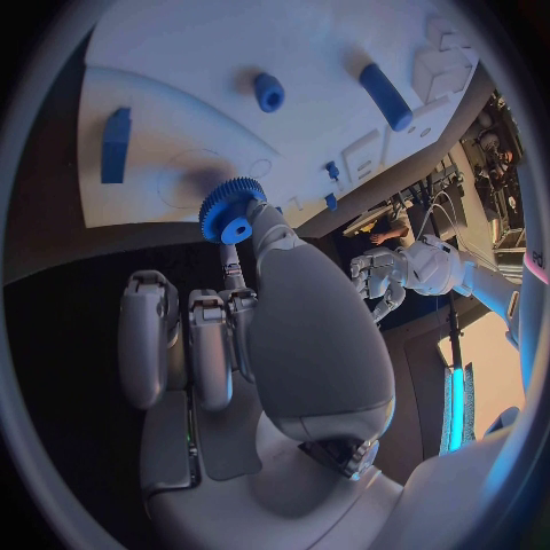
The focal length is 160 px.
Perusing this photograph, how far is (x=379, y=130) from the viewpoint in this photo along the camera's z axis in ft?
0.42

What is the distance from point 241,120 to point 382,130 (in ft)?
0.59

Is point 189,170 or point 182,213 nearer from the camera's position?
point 189,170

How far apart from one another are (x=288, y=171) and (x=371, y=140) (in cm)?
11.1

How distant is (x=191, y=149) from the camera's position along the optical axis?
0.09 meters

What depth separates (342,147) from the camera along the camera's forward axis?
0.15 meters

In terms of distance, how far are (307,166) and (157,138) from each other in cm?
15.7

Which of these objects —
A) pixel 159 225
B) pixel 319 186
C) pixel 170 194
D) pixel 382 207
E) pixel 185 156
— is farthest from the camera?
pixel 382 207

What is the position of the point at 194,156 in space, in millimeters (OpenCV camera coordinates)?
(-57, -71, 94)

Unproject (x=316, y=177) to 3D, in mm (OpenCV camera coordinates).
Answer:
(65, -111, 196)

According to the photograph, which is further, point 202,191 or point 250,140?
point 202,191

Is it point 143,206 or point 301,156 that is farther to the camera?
point 301,156

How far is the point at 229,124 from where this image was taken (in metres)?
0.08

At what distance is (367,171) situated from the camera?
0.687ft

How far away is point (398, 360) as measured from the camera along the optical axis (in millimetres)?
1543

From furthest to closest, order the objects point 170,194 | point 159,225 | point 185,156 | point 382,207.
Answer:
point 382,207 > point 159,225 > point 170,194 > point 185,156

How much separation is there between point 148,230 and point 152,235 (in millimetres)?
12

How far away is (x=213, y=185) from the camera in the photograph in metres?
0.13

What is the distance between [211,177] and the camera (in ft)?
0.40

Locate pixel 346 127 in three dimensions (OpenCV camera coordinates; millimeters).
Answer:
(78, -121, 119)

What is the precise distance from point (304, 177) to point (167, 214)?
6.62 inches

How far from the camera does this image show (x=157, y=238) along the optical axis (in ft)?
0.53

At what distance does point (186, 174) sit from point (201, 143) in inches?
1.10
